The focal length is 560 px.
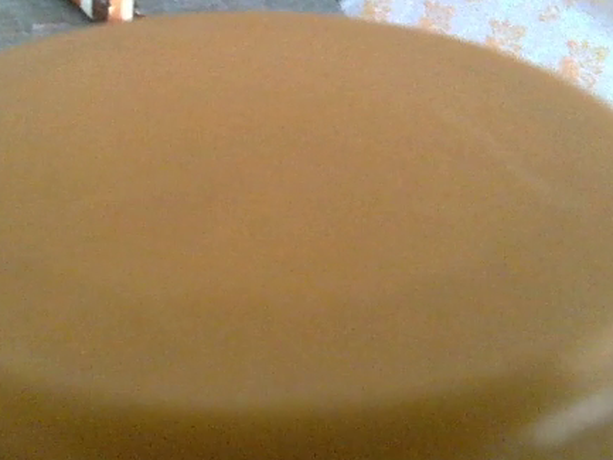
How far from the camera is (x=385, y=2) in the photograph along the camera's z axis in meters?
0.798

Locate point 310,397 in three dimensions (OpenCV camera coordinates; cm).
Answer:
(0.0, 1.2, 3.8)

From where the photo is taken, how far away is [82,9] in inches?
17.01

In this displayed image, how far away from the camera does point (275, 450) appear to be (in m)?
0.038

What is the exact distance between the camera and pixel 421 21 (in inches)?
30.30

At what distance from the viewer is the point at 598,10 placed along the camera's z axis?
25.41 inches

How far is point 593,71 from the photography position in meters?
0.654

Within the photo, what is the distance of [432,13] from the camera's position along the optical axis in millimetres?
758

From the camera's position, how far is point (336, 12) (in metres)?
0.776

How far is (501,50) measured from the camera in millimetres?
714
